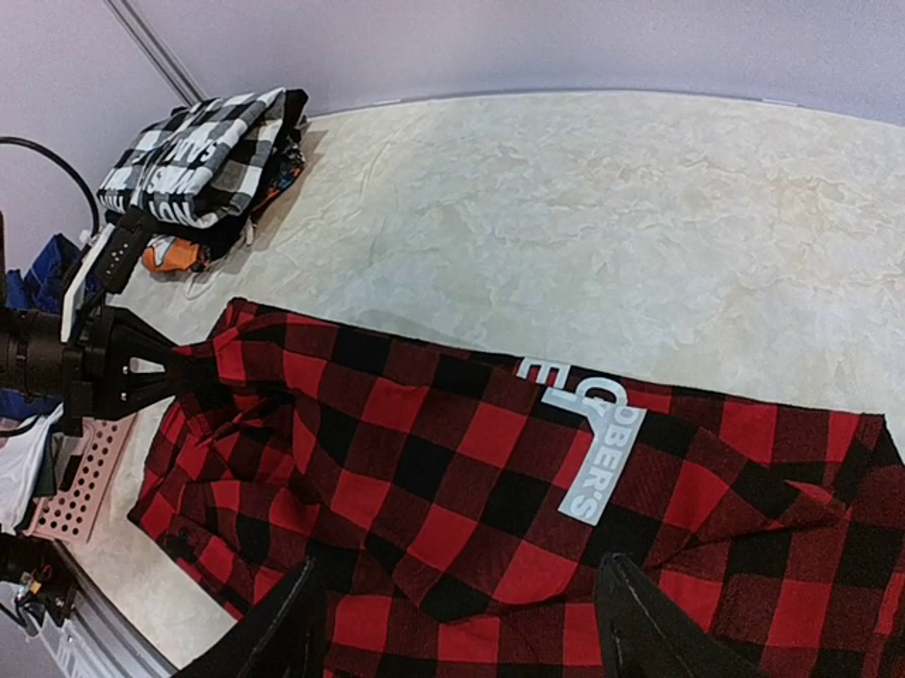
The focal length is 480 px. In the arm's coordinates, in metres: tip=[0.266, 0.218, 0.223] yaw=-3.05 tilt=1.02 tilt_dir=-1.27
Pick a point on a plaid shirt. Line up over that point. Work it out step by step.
Plaid shirt: pixel (398, 459)
Where the gripper would land: (565, 592)
Gap right in the picture ≈ -0.109 m
Gap up in the picture ≈ 0.097 m
Picture right, in the arm's axes = (cos(yaw), sin(yaw)) = (cos(-3.05), sin(-3.05)) = (-0.996, -0.091)
Picture up, in the arm's axes = (-sin(yaw), cos(yaw)) = (0.091, -0.996)
Move = gap right × picture right + gap up × picture up = -0.109 × (-0.996, -0.091) + 0.097 × (0.091, -0.996) = (0.117, -0.087) m
Goal = tip + move = (0.266, 0.218) + (0.117, -0.087) = (0.383, 0.131) m
Distance to move = √(0.117² + (-0.087)²) = 0.146 m
Lined up to begin with (within 0.02 m)? 0.146 ≥ 0.02, so no
